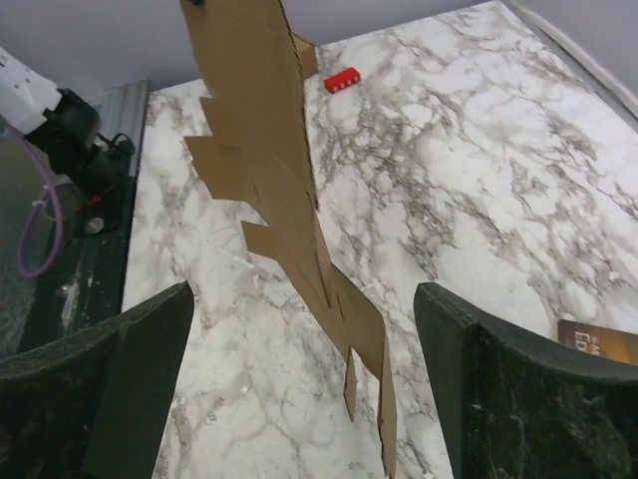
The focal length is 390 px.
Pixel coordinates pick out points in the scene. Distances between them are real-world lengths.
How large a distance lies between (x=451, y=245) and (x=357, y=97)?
321mm

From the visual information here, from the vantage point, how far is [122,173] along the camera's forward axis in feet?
2.07

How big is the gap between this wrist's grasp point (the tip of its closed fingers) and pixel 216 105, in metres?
0.25

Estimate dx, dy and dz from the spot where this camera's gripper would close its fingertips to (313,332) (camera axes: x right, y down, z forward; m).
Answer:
(-0.001, 0.082, 0.282)

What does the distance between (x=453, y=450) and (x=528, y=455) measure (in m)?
0.04

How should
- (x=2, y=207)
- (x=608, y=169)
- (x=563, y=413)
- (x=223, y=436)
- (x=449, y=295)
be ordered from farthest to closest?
(x=2, y=207) > (x=608, y=169) > (x=223, y=436) > (x=449, y=295) > (x=563, y=413)

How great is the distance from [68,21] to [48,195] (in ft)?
1.05

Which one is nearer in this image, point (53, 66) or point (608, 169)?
point (608, 169)

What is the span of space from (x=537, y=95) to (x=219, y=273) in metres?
0.53

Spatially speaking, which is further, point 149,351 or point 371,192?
point 371,192

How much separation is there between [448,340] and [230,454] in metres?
0.34

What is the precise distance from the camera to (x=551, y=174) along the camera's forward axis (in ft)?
1.63

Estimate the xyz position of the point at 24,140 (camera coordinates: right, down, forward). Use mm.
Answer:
(-409, -139, 534)

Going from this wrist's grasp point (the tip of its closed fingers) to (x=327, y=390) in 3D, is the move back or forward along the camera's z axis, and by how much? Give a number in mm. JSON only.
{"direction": "forward", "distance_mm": 245}

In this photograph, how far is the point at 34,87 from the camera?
47.8 cm

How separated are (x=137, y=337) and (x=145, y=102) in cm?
76.9

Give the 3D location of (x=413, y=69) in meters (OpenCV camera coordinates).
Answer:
(0.158, -0.294, 0.667)

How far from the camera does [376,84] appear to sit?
2.165 ft

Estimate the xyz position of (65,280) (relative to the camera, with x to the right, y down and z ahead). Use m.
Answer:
(-0.349, 0.054, 0.530)

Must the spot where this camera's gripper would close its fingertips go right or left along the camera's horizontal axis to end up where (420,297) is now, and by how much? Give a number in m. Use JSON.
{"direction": "right", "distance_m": 0.044}

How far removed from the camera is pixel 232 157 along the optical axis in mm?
394

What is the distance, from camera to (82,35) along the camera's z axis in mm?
713

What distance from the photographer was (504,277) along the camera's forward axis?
0.43m

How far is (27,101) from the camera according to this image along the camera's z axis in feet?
1.54

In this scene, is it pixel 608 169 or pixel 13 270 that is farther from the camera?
pixel 13 270

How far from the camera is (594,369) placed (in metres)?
0.07

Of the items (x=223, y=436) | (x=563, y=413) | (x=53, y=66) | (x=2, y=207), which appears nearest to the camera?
(x=563, y=413)
